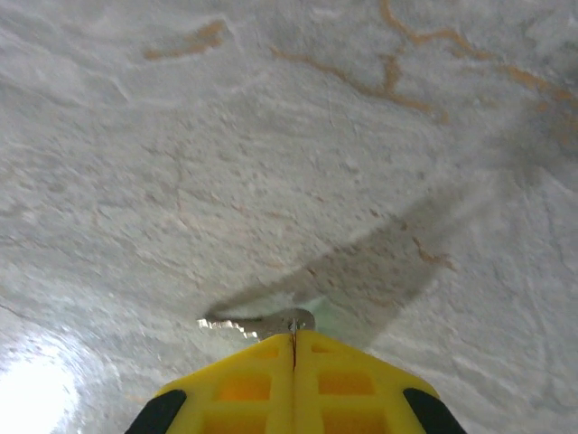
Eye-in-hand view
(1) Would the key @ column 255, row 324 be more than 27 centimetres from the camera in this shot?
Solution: no
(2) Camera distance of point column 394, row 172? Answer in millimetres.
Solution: Seen from the camera, point column 394, row 172 lies at a depth of 95 millimetres.
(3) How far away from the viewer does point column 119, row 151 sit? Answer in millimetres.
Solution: In camera coordinates, point column 119, row 151 has a depth of 103 millimetres.
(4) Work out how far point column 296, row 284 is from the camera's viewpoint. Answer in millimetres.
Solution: Point column 296, row 284 has a depth from the camera of 112 millimetres.
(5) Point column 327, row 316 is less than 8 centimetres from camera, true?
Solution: no
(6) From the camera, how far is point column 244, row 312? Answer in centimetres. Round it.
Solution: From the viewpoint of this photo, point column 244, row 312 is 12 centimetres away.
